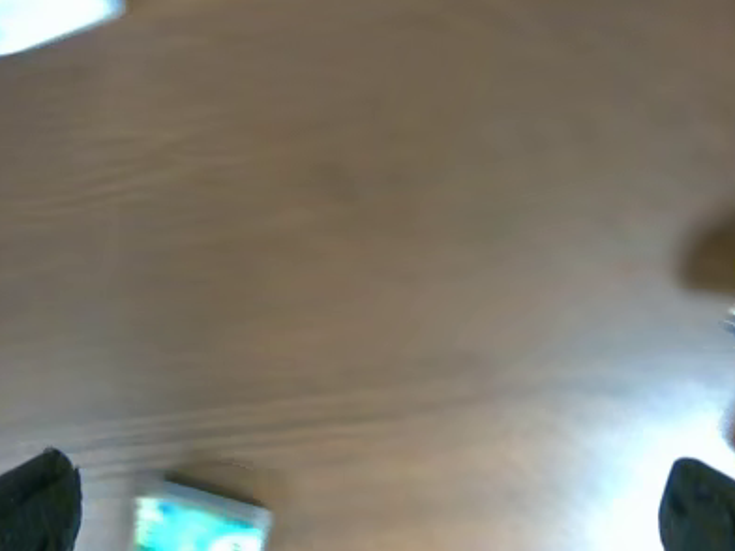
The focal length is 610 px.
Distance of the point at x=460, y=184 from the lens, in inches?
13.7

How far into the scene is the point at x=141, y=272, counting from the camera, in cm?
37.3

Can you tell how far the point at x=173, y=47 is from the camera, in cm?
35.5

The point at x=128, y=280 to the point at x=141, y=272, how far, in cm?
1.0

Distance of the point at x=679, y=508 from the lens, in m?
0.090

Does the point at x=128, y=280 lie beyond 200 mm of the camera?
Yes

